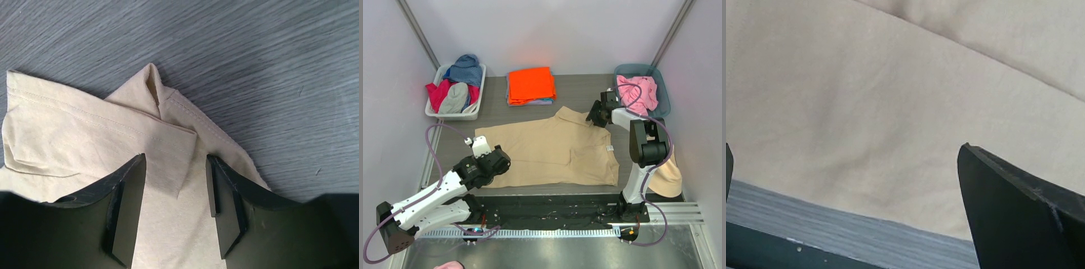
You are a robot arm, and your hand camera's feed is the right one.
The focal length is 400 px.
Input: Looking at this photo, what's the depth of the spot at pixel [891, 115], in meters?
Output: 0.257 m.
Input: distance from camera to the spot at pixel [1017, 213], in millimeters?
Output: 105 mm.
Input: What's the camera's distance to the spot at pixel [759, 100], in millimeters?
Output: 236 mm.
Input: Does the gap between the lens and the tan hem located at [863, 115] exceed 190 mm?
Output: Yes.
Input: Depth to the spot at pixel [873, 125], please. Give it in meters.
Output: 0.256 m.
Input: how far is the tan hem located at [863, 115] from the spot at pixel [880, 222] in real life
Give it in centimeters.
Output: 7.2 cm.
